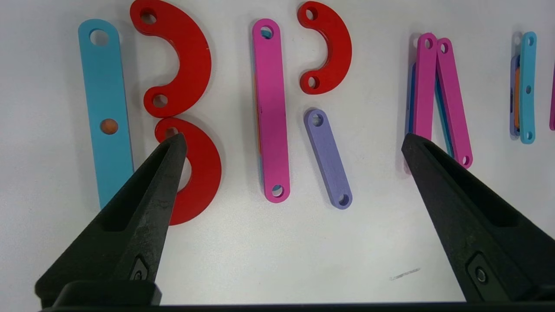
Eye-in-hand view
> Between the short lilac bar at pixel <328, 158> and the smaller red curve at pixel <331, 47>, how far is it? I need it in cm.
8.7
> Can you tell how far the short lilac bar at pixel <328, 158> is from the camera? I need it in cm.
22.4
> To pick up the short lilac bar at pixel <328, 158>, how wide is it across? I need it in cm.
1.9
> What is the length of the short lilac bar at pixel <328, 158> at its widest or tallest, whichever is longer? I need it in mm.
88
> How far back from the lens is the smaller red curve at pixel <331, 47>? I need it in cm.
21.7
